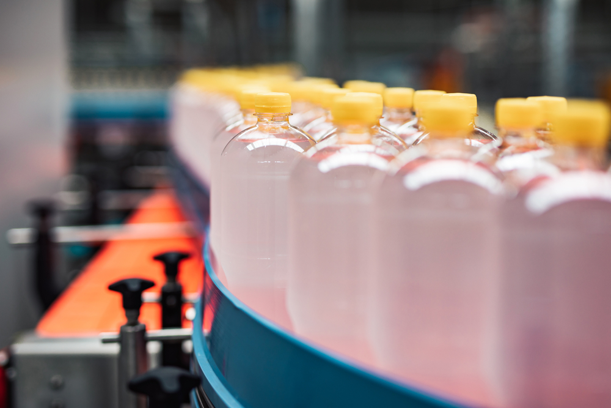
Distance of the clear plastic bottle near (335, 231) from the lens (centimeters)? 65.4 centimeters
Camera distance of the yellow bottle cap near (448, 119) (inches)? 23.1 inches
